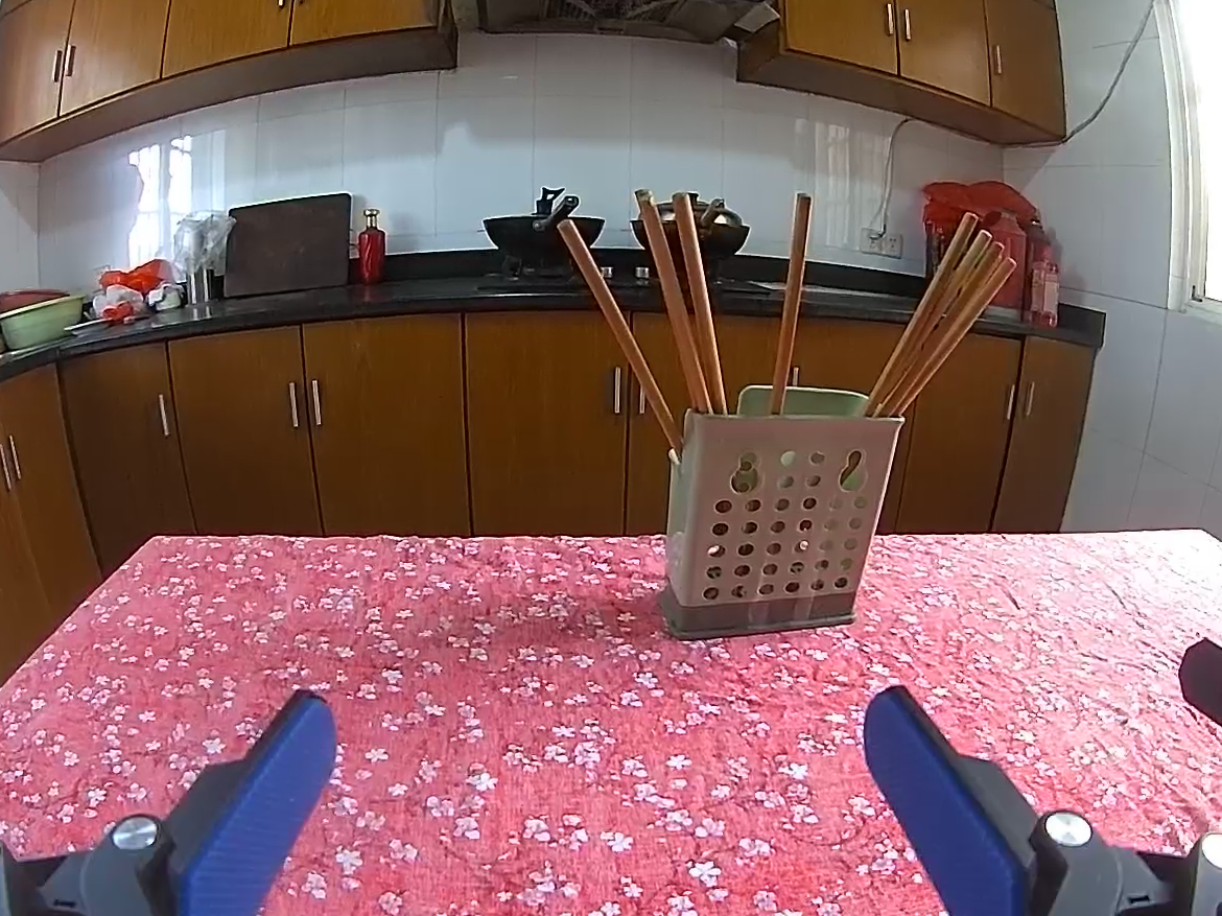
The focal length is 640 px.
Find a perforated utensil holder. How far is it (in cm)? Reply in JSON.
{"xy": [775, 505], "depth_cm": 35.9}
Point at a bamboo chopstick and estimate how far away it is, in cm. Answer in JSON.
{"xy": [659, 405], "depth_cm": 33.3}
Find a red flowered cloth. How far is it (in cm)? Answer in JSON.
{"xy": [602, 896], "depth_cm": 21.9}
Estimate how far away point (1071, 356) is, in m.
1.572
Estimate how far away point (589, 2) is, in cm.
131.7
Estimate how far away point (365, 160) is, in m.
1.646
